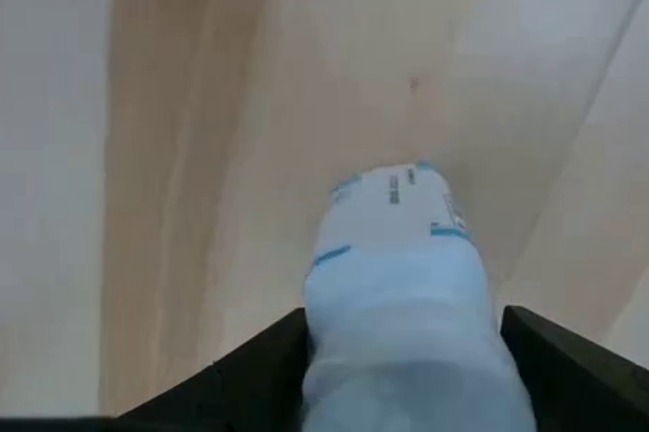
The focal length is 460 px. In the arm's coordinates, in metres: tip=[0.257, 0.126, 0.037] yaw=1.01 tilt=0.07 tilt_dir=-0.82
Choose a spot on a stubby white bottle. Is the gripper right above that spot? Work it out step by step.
Stubby white bottle: pixel (407, 320)
Where the gripper would land: (409, 328)
Offset right in the image ~ -0.003 m
Offset up in the image ~ 0.020 m
Image right, in the arm's axes = (cos(yaw), sin(yaw)) = (cos(1.01), sin(1.01)) = (0.532, 0.847)
Image up, in the arm's axes = (-sin(yaw), cos(yaw)) = (-0.847, 0.532)
Move = offset right * image right + offset up * image up = -0.003 * (0.532, 0.847) + 0.020 * (-0.847, 0.532) = (-0.019, 0.008) m
Goal = tip + move = (0.257, 0.126) + (-0.019, 0.008) = (0.238, 0.134) m
Distance to move = sqrt((-0.019)**2 + 0.008**2) = 0.021 m
Lined up (within 0.02 m)? 0.021 >= 0.02, so no
